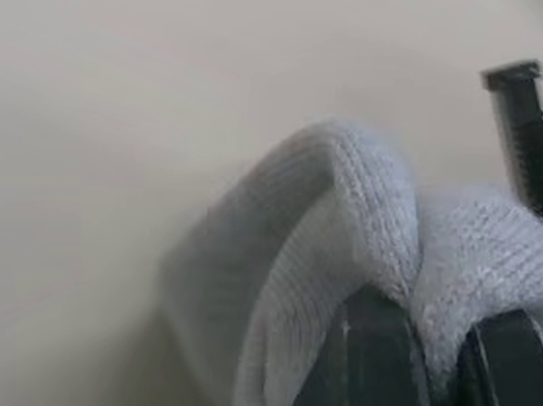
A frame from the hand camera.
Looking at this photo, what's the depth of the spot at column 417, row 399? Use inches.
2.6 in.
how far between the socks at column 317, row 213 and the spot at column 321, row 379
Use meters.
0.038 m.
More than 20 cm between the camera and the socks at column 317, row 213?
No.
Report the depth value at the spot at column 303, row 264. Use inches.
4.0 in.
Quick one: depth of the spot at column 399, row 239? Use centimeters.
8.8 cm.
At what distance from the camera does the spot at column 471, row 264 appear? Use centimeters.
8.4 cm.
